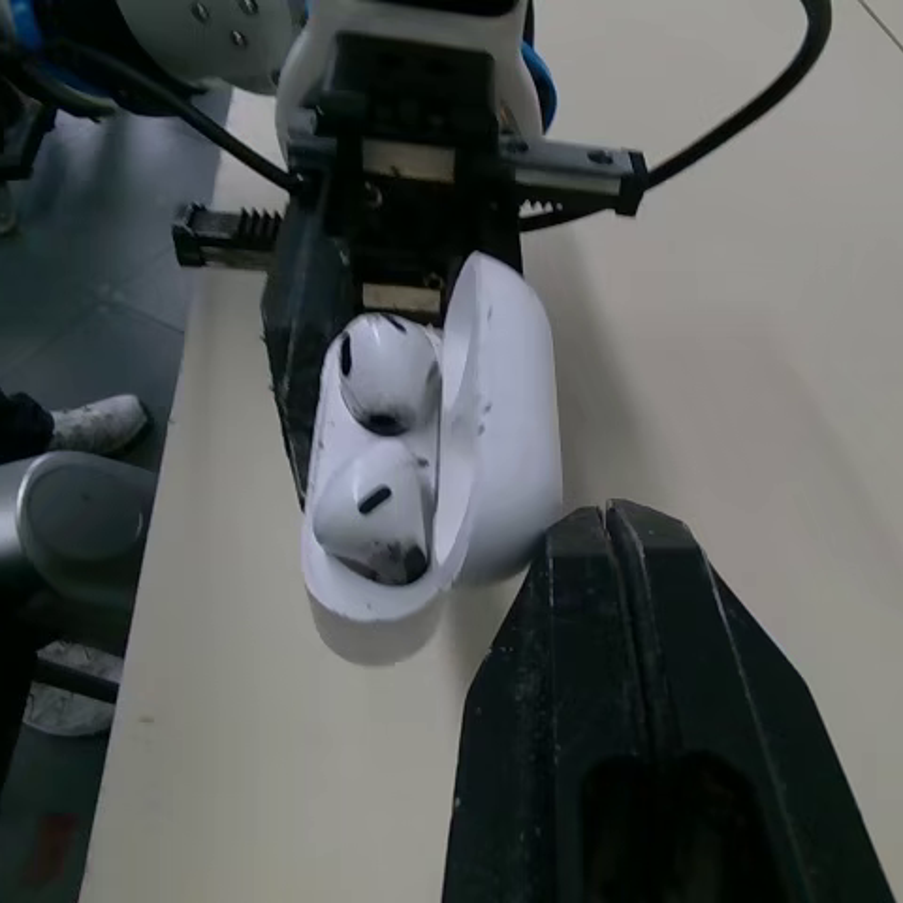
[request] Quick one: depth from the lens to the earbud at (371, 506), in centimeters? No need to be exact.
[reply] 9 cm
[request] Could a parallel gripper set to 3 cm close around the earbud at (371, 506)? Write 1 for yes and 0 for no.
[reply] 1
